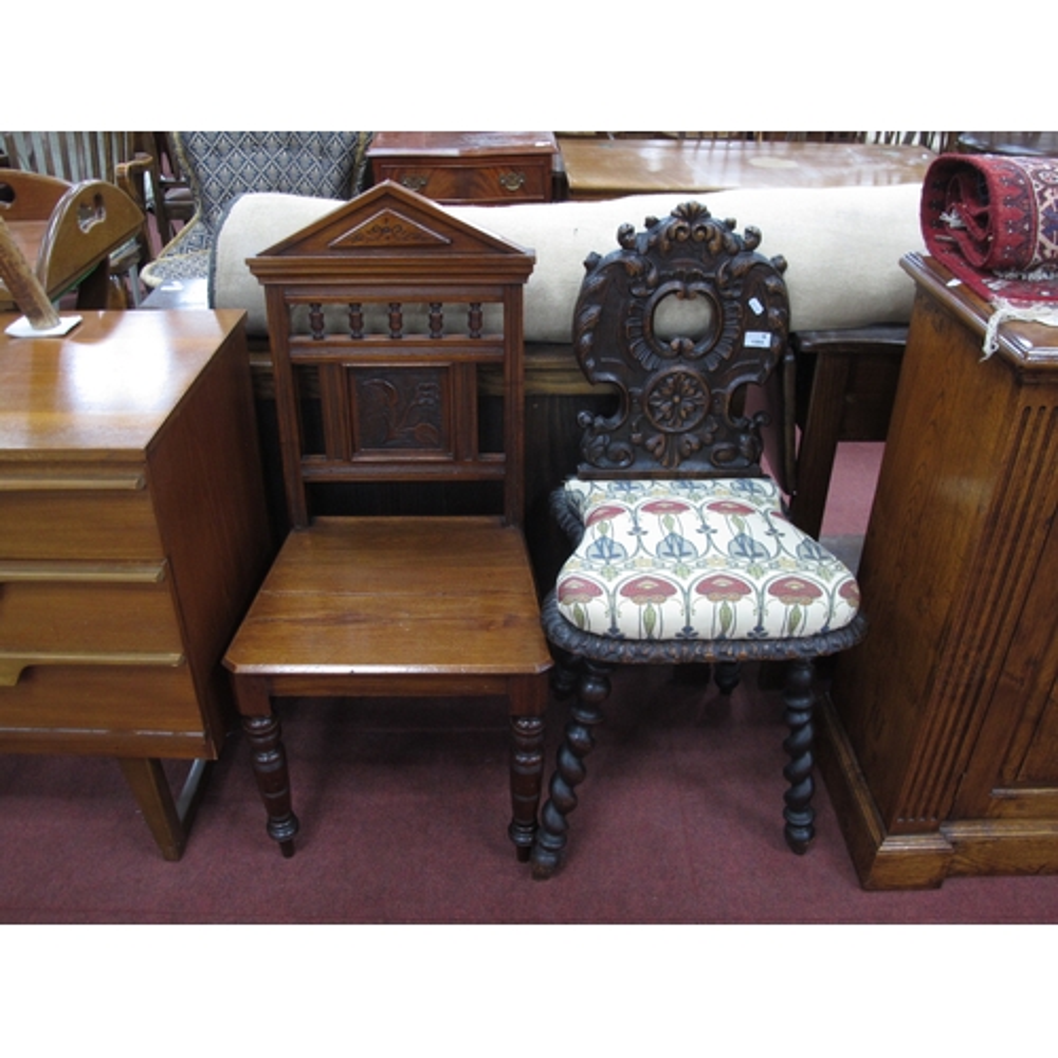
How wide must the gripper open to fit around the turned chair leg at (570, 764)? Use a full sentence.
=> In reality, the turned chair leg at (570, 764) is 0.04 m wide.
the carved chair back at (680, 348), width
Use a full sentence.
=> From the image, the width of the carved chair back at (680, 348) is estimated at 0.34 m.
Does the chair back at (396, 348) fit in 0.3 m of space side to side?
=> No
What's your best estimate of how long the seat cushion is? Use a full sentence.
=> At its longest, the seat cushion measures roughly 0.42 m.
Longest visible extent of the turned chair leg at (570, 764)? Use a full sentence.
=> At full length, the turned chair leg at (570, 764) measures close to 0.35 m.
